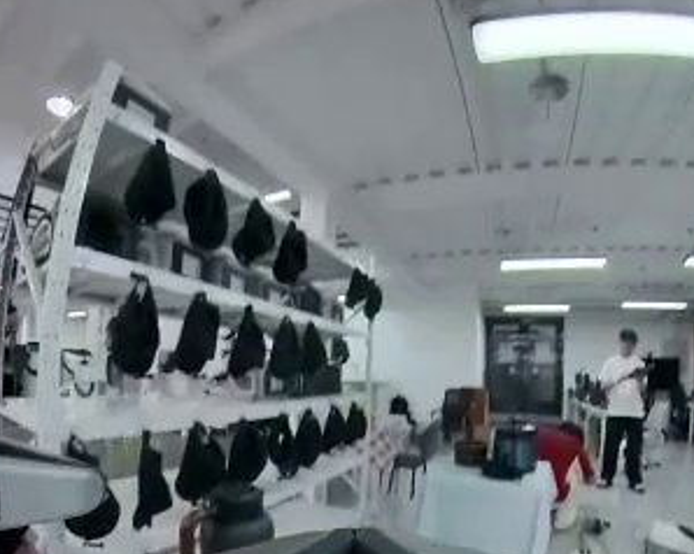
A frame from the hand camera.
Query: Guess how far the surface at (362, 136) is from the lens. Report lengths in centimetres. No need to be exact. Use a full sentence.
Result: The distance between the lens and the surface at (362, 136) is 250 cm.
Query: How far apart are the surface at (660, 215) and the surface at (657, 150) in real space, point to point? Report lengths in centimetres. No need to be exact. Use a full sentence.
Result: A straight line from the surface at (660, 215) to the surface at (657, 150) would be 99 cm long.
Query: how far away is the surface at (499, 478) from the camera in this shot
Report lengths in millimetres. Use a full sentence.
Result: The depth of the surface at (499, 478) is 1447 mm.
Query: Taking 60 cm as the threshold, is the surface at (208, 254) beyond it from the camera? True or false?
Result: True.
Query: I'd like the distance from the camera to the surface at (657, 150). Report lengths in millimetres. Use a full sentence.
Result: The surface at (657, 150) appears at a camera distance of 1957 mm.
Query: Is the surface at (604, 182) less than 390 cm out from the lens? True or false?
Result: True.
